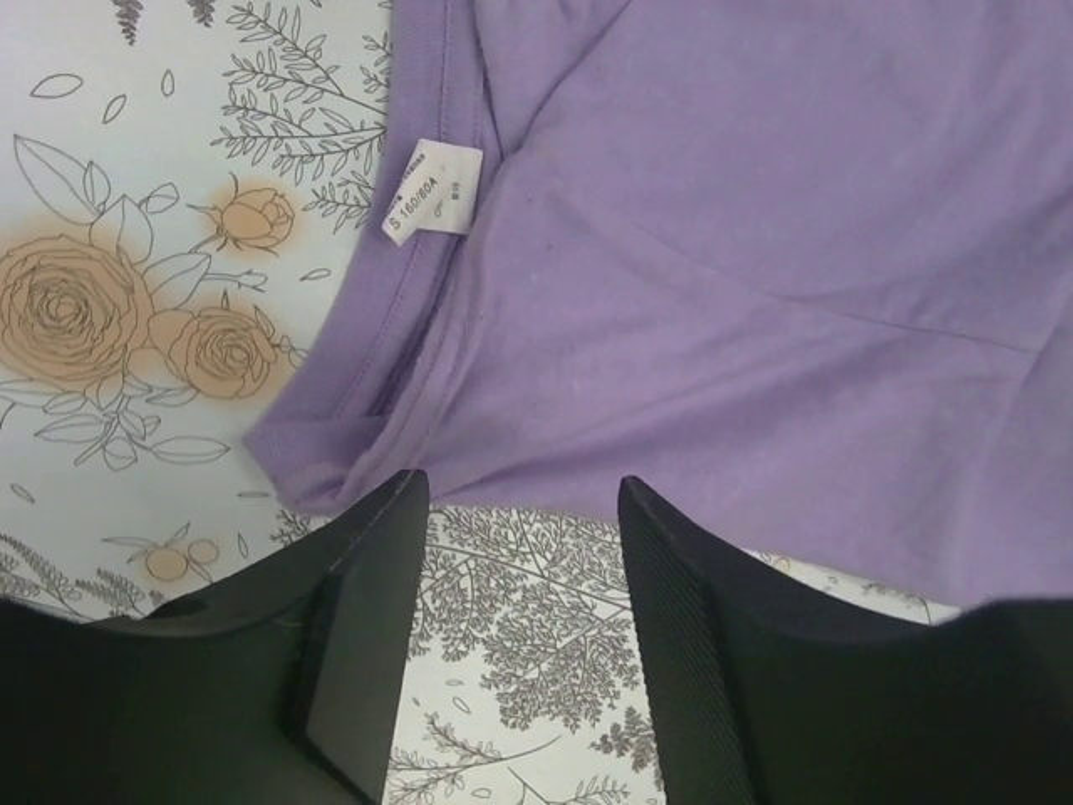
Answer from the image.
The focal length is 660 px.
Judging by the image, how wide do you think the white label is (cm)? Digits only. 2.3
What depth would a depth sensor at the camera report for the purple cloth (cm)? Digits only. 22.3
